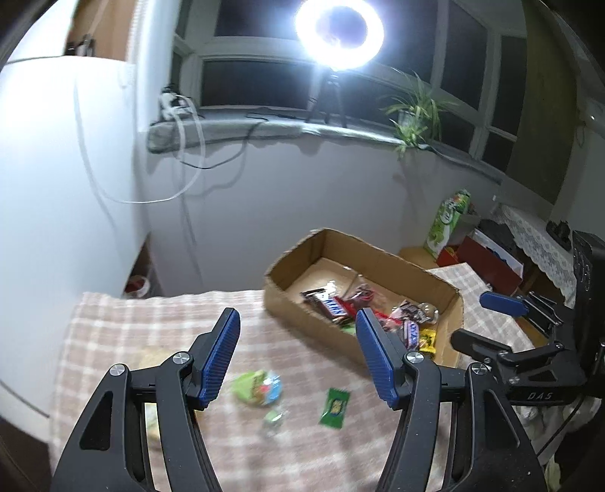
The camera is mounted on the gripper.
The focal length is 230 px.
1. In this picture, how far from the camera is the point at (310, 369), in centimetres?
about 24.9 cm
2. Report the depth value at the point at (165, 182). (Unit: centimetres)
about 56.3 cm
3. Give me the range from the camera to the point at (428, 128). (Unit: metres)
about 0.587 m
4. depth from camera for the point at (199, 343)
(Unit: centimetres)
about 8.4 cm
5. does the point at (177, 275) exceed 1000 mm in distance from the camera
no
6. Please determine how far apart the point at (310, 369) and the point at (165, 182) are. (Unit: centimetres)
about 60.2 cm
